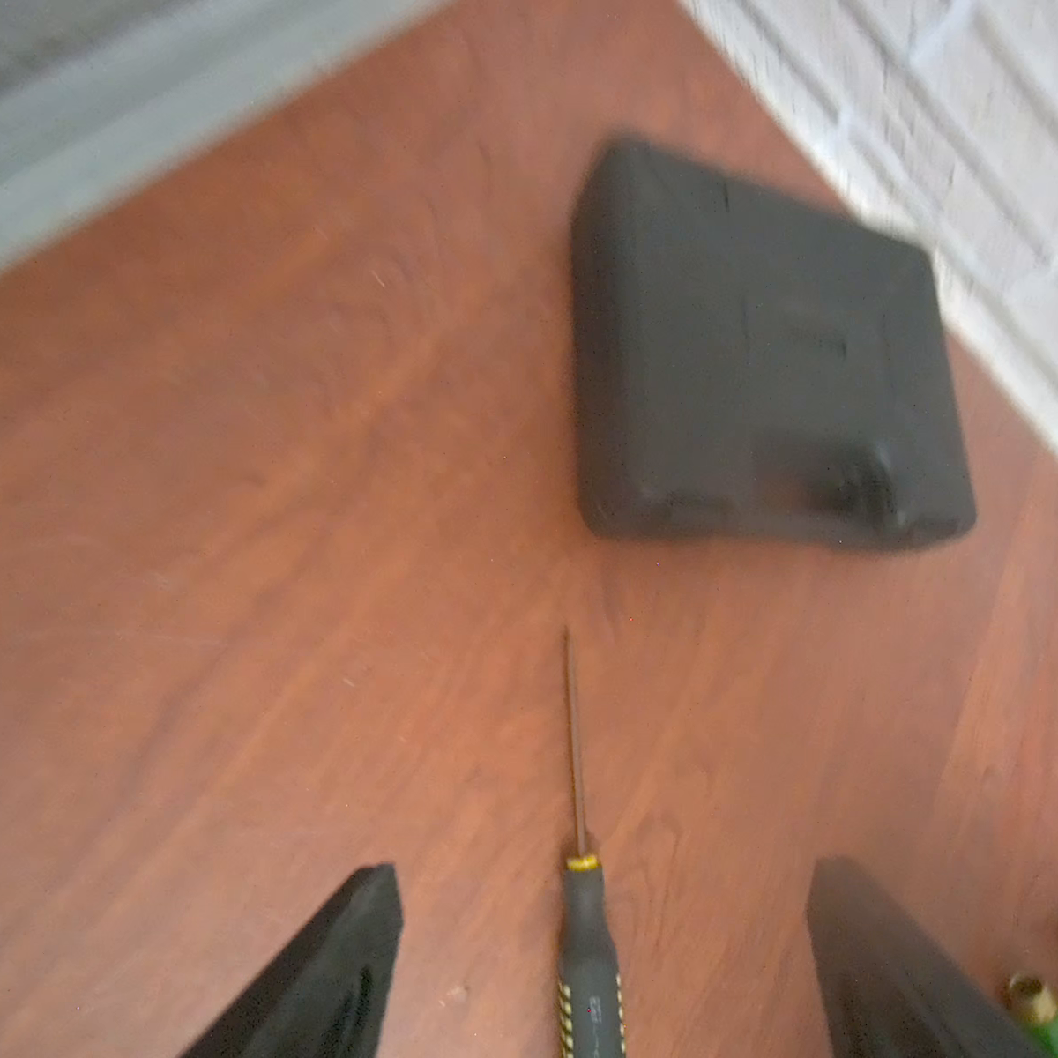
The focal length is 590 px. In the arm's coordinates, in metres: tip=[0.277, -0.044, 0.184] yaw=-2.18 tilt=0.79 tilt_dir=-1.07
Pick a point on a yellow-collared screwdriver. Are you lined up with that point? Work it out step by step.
Yellow-collared screwdriver: pixel (590, 979)
Where the gripper would land if lowered straight down: (439, 751)
Error right in the image: about 0.066 m
Error up in the image: about -0.089 m
Image right, in the arm's axes = (cos(yaw), sin(yaw)) = (cos(-2.18), sin(-2.18)) = (-0.572, -0.820)
Image up, in the arm's axes = (-sin(yaw), cos(yaw)) = (0.820, -0.572)
Move = error right * image right + error up * image up = 0.066 * (-0.572, -0.820) + (-0.089) * (0.820, -0.572) = (-0.111, -0.003) m
New position = tip + move = (0.277, -0.044) + (-0.111, -0.003) = (0.166, -0.047) m
Distance to move = sqrt((-0.111)^2 + (-0.003)^2) = 0.111 m
Lined up (within 0.02 m)? 0.111 >= 0.02, so no
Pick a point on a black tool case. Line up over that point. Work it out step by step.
Black tool case: pixel (766, 406)
Where the gripper would land if lowered straight down: (439, 751)
Error right in the image: about 0.140 m
Error up in the image: about 0.152 m
Image right, in the arm's axes = (cos(yaw), sin(yaw)) = (cos(-2.18), sin(-2.18)) = (-0.572, -0.820)
Image up, in the arm's axes = (-sin(yaw), cos(yaw)) = (0.820, -0.572)
Move = error right * image right + error up * image up = 0.140 * (-0.572, -0.820) + 0.152 * (0.820, -0.572) = (0.045, -0.202) m
New position = tip + move = (0.277, -0.044) + (0.045, -0.202) = (0.322, -0.246) m
Distance to move = sqrt(0.045^2 + (-0.202)^2) = 0.207 m
Lined up already (within 0.02 m)? 0.207 >= 0.02, so no
